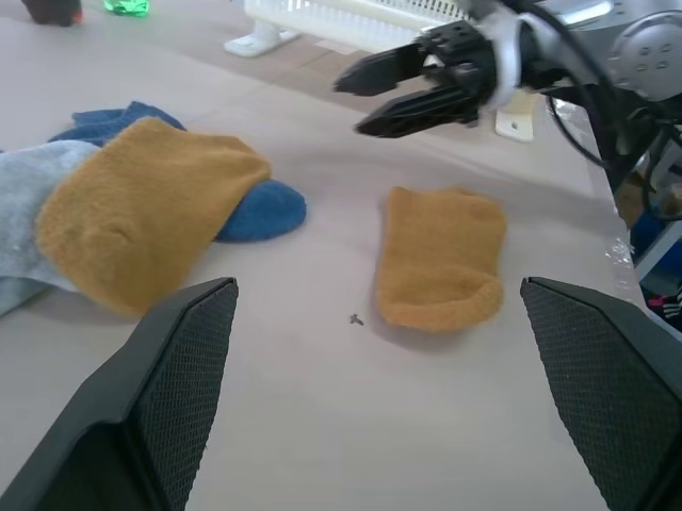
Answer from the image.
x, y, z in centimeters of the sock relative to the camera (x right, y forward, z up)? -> (5.7, 24.5, -1.7)
